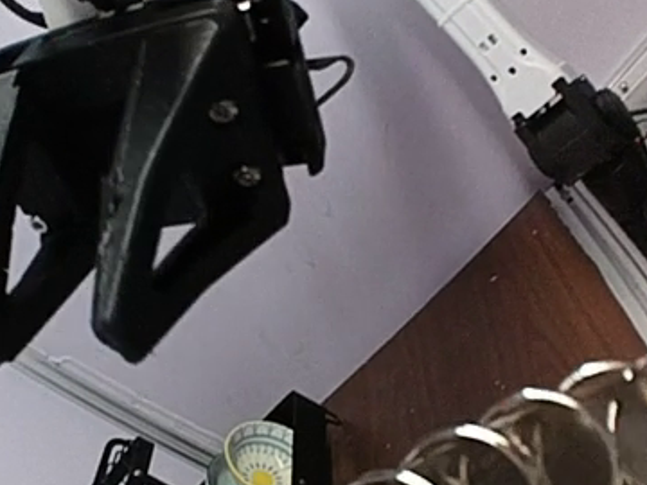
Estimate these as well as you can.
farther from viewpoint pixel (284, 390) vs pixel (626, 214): pixel (284, 390)
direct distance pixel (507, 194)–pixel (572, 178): 25.3 cm
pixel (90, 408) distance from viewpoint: 92.0 cm
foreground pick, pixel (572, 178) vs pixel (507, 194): pixel (572, 178)
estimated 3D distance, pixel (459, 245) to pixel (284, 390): 36.6 cm
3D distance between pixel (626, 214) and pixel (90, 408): 83.5 cm
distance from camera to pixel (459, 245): 76.6 cm
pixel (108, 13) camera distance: 15.9 cm
